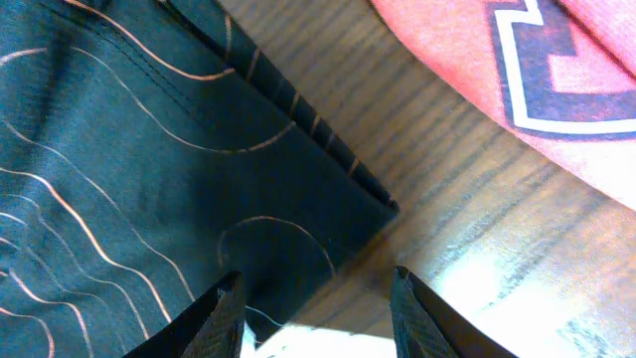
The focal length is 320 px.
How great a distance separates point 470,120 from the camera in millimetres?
90

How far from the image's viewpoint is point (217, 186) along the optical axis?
3.96 inches

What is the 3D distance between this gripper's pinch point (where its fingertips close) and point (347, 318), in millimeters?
15

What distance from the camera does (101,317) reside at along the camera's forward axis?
113 millimetres

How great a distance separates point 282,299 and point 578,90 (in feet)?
0.322

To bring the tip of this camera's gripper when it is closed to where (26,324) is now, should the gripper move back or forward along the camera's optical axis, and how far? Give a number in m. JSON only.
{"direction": "forward", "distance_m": 0.023}

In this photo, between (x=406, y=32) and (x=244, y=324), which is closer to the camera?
(x=406, y=32)

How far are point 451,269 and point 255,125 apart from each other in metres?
0.072

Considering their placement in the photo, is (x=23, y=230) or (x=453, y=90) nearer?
(x=453, y=90)

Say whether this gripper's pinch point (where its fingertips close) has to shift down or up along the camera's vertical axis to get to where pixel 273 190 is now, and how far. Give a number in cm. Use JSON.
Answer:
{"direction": "up", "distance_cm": 3.1}

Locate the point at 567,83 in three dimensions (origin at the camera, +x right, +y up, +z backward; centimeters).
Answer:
(6.1, 2.3, -7.7)

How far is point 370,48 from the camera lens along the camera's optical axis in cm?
9.2

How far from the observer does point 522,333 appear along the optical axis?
94mm

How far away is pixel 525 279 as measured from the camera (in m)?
0.092

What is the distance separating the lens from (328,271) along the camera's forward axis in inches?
3.91

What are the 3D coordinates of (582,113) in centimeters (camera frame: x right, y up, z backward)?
(6.5, 1.5, -7.7)

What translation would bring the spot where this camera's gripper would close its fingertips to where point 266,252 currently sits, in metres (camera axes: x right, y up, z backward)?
(-0.015, 0.012, -0.006)

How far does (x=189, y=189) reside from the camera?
0.334ft

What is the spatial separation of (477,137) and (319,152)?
0.147 feet

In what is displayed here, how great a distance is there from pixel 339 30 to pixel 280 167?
0.142ft

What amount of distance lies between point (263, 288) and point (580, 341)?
0.308ft

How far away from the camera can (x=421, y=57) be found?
8.6cm

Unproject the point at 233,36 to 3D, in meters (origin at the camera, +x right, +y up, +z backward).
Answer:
(-0.024, 0.042, -0.096)

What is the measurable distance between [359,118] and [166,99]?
6.0cm

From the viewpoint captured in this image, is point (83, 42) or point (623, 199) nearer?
point (623, 199)
